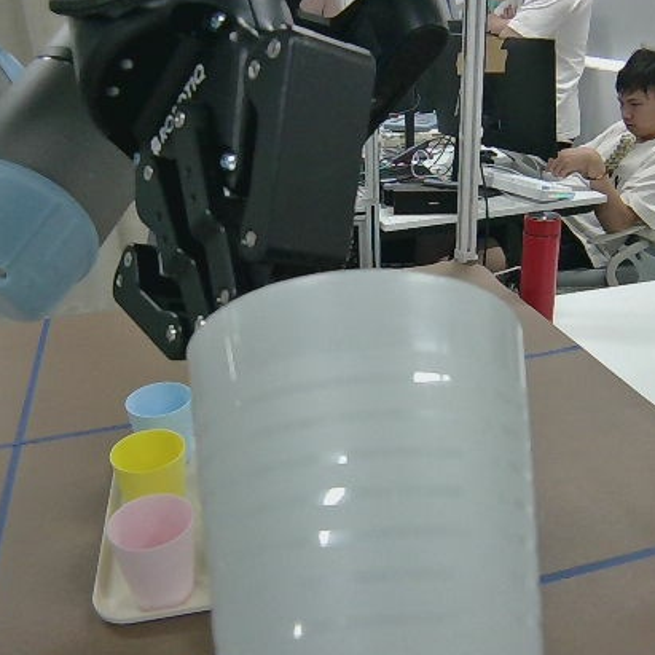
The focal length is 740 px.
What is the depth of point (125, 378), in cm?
107.1
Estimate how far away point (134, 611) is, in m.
0.667
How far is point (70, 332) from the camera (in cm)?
122.0
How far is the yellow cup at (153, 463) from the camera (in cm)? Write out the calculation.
True span ≈ 7.2 cm
Opposite edges: (112, 468), (184, 460)
Span in pixels = √((184 - 112)² + (468 - 460)²) = 72 px
Depth = focal length · true span / span in pixels = 740 · 7.2 / 72 = 74.0 cm
